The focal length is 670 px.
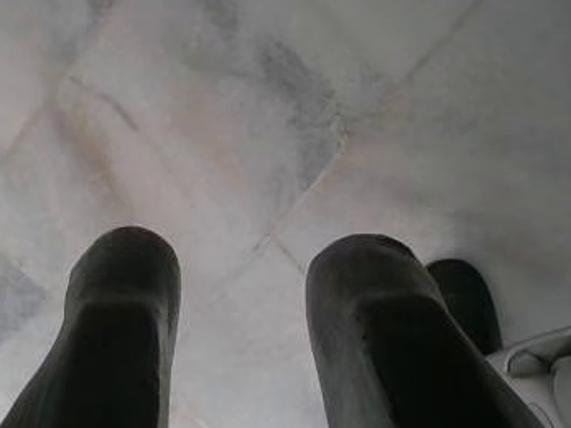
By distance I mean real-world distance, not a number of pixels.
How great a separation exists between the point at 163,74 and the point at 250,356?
288 millimetres

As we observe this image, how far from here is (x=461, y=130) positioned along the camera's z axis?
639 mm

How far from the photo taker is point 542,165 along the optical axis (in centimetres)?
63.3

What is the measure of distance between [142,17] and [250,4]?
109mm

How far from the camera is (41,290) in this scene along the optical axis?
670mm

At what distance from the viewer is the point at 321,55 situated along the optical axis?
0.651m

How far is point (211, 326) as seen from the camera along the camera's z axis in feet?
2.151

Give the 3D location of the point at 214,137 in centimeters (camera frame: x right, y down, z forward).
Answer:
(-6.9, -7.4, 65.7)

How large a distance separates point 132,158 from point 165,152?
0.113ft

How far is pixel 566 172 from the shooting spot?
63.1 centimetres

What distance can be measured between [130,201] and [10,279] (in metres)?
0.154

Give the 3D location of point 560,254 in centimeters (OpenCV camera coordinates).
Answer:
(23.9, 3.6, 63.1)

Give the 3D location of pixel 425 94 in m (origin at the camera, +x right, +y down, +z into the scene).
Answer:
(0.125, -0.108, 0.642)

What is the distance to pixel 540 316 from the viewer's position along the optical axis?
632 millimetres

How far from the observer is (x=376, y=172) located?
64.4 cm

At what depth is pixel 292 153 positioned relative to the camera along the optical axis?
0.650 m

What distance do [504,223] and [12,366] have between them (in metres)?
0.500

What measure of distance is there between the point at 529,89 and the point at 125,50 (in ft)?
1.238
